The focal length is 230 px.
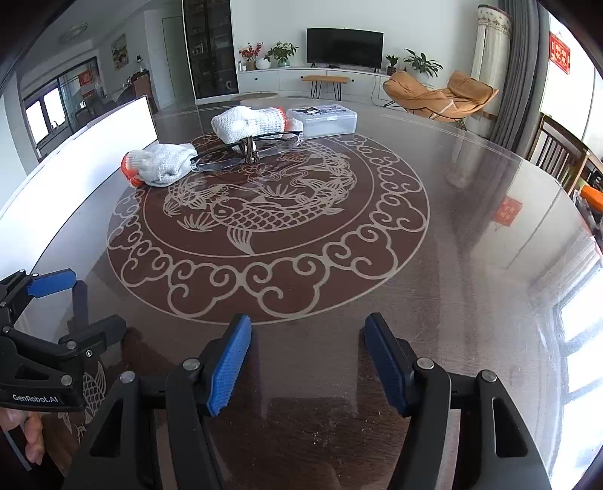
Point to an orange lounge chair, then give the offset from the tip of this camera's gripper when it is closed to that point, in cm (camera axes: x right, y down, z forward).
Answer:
[441,94], offset (90.3, -112.1, 91.6)

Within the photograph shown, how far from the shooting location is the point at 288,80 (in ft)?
7.226

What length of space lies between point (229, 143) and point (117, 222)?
156mm

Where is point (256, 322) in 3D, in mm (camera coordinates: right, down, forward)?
(-28, 37, 129)

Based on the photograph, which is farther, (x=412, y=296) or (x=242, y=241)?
(x=242, y=241)

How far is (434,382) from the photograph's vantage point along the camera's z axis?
6.2cm

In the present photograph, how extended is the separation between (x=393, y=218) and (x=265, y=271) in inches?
4.47

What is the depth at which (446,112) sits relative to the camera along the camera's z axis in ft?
3.806

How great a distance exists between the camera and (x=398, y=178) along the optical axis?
22.2 cm

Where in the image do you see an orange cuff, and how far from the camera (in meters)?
(129, 173), 0.213 meters

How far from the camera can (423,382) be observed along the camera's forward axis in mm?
65

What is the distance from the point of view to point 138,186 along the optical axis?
0.234 metres

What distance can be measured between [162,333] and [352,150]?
27.4cm

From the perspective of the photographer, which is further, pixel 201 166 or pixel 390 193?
pixel 201 166

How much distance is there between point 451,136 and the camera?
1.094 ft

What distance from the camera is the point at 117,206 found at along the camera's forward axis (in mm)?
214

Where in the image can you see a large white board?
(94, 136)

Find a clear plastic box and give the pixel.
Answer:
(324, 119)

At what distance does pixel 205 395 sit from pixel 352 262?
122 millimetres

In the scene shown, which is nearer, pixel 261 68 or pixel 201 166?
pixel 201 166

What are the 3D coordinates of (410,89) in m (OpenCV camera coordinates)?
(0.871, -1.388, 1.378)
